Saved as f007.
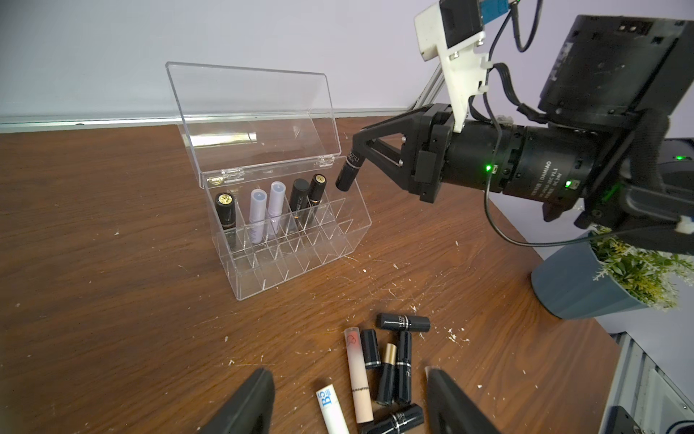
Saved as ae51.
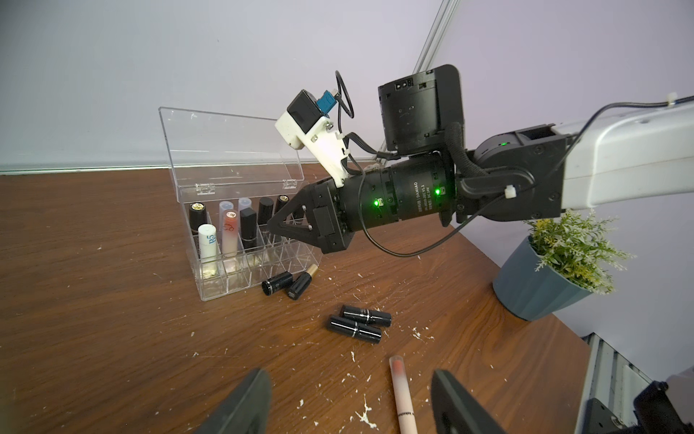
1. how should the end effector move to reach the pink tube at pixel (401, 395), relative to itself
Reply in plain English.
6 cm to the right, 20 cm down and 12 cm forward from the fingertips.
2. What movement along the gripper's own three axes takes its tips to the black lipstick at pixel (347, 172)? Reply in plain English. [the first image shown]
Approximately 0 cm to the right, 2 cm up and 23 cm forward.
